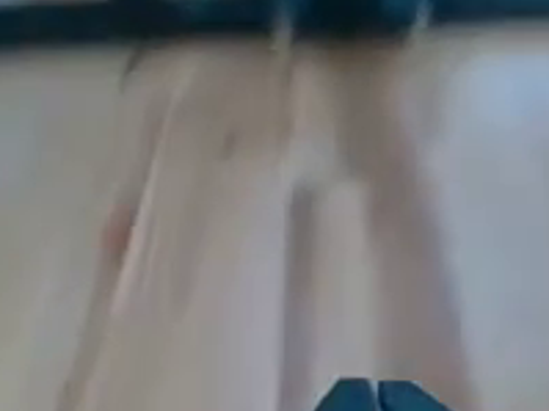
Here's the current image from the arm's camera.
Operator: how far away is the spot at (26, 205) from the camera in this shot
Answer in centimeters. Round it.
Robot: 54cm
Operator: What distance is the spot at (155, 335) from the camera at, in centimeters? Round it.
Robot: 43cm
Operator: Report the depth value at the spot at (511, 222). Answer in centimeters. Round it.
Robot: 49cm
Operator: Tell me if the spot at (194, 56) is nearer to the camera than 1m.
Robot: yes
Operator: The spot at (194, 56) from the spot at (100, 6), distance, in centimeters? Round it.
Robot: 10cm
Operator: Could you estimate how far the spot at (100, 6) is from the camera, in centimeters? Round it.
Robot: 74cm
